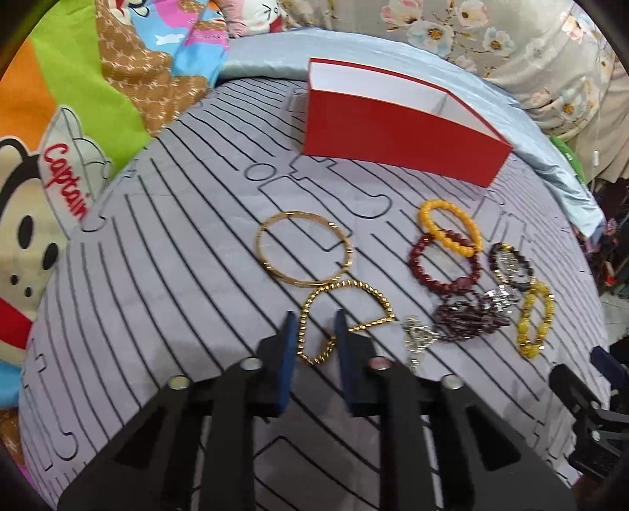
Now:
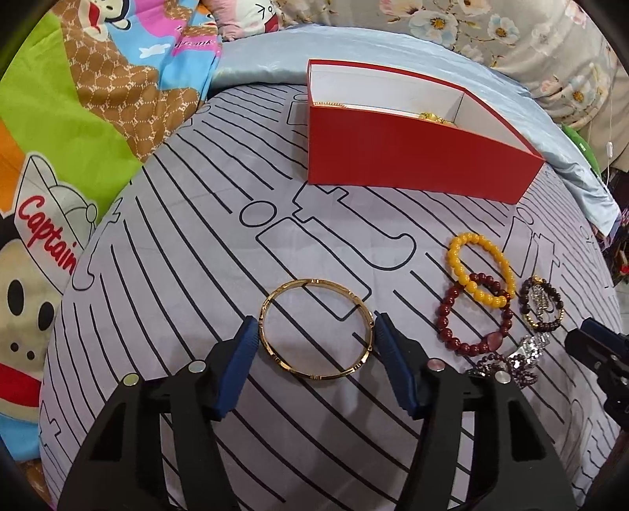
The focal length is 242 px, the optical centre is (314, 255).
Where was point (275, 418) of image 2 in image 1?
[265, 329]
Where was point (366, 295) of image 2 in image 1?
[348, 234]
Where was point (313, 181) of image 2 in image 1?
[307, 152]
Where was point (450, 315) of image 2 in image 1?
[422, 257]
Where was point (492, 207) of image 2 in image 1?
[464, 186]
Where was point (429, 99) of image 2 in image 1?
[417, 97]
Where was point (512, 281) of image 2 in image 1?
[480, 241]
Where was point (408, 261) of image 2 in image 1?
[384, 214]
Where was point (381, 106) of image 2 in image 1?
hidden
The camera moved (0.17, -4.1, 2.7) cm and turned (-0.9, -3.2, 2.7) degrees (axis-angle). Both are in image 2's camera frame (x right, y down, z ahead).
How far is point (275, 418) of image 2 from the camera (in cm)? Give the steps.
Match in image 1: (265, 329)
Lens distortion: too large to triangulate
Estimated depth ≈ 9.8 cm
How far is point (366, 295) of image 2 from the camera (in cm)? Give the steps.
Match in image 1: (348, 234)
Lens distortion: small
With the camera's turn undone = (348, 234) rotated by (0.9, 3.2, -2.7) degrees = (361, 228)
Shift in y = 228 − 295 = -67 px
Pixels from centre = 228 − 255 = -27 px
Depth = (focal length × move down − pixels from centre × move ahead) / shift = (242 × (-4.1) − (-27) × 2.7) / (-67) = (-992.2 − (-72.9)) / (-67) = -919.3 / (-67) = 13.7 cm
